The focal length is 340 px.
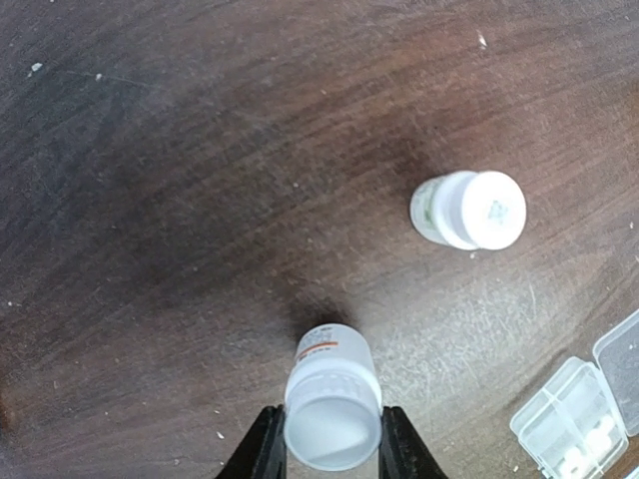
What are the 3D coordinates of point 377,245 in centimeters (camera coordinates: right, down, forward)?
(2.2, -0.2, 14.9)

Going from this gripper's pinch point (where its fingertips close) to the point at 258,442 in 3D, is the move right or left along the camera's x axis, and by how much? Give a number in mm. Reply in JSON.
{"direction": "left", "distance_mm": 18}

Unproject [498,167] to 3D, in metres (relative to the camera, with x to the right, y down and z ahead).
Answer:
(0.084, -0.041, 0.148)

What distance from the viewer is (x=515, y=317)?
159mm

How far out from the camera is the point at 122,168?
0.137 metres

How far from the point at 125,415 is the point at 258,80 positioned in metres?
0.191

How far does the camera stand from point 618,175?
0.505ft

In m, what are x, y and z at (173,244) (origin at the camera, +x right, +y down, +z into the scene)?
(-0.071, -0.002, 0.143)

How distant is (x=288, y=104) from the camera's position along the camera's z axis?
0.139 meters

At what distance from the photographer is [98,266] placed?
14.2 centimetres

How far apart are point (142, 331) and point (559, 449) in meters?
0.273

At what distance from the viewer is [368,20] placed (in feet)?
0.447

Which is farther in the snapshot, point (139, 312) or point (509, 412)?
point (509, 412)

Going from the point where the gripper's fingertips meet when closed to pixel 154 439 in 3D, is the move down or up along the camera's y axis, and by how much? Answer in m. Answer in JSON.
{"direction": "down", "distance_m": 0.056}

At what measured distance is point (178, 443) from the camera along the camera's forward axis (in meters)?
0.155

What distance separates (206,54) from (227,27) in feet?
0.056

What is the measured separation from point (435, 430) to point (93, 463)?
8.71 inches

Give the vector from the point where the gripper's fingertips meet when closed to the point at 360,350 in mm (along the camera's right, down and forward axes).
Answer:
(11, -15, 28)

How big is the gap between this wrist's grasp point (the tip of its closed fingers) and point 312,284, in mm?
68

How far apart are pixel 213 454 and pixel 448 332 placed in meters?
0.145

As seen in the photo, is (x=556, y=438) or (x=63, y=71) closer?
(x=63, y=71)

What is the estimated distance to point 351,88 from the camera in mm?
140

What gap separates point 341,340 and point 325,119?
94 mm

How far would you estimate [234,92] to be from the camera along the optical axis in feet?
0.449

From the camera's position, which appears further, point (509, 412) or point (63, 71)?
point (509, 412)
